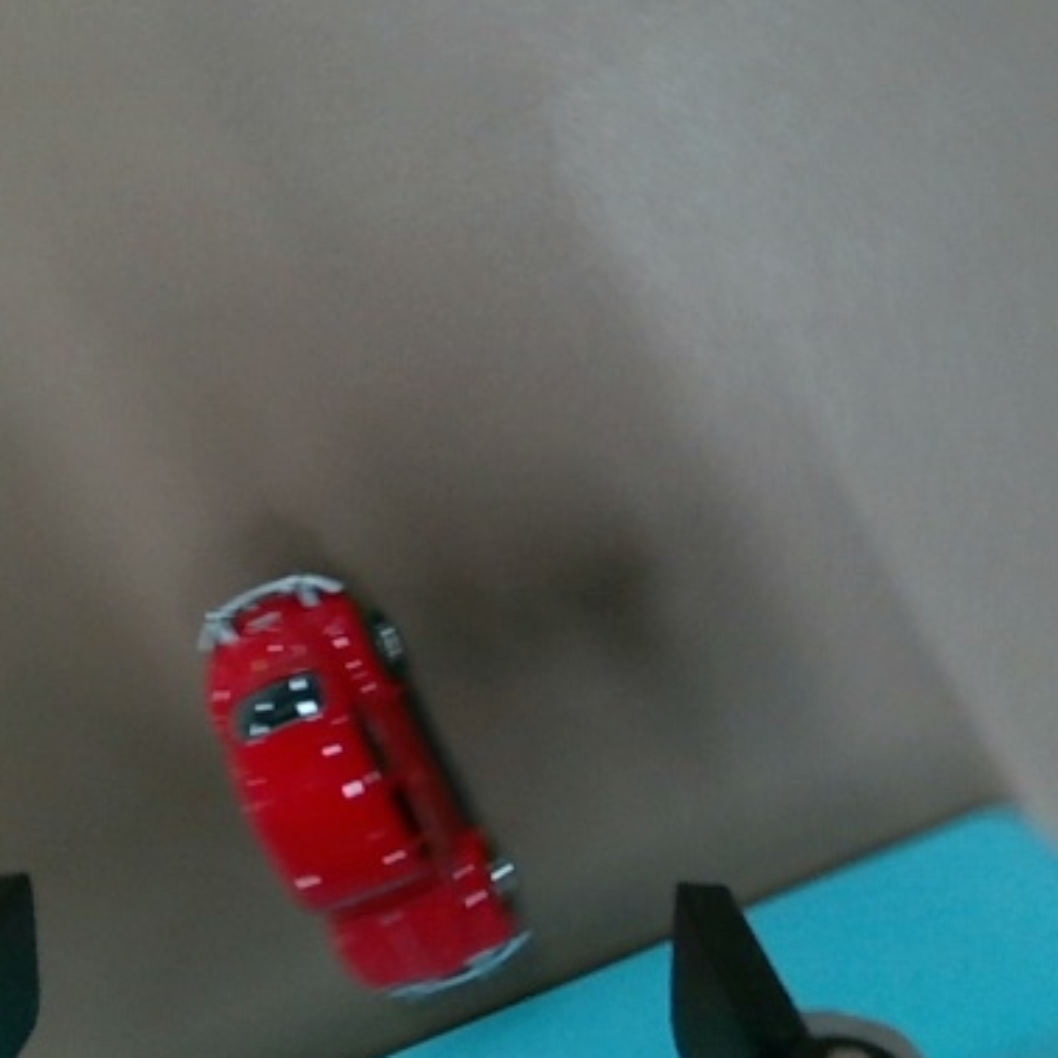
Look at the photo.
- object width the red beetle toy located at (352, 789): 2 in.
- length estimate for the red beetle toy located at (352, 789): 4 in.
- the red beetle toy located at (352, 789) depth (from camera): 10 in.
